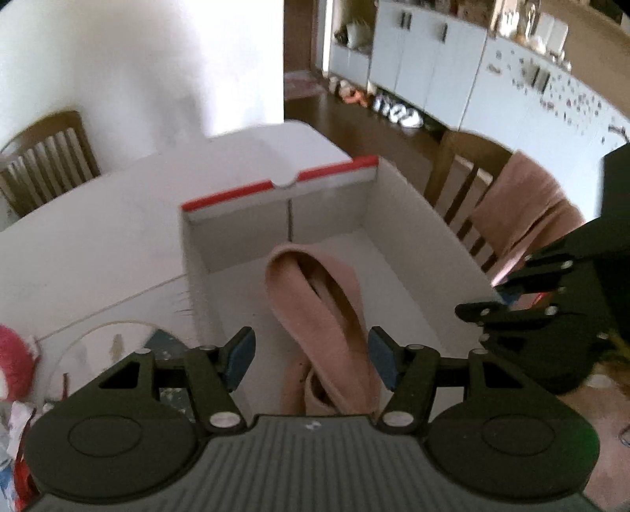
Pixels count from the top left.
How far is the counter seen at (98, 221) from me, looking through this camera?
36.6 centimetres.
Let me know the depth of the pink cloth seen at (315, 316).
23.1 centimetres.
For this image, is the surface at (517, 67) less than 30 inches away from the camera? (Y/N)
N.
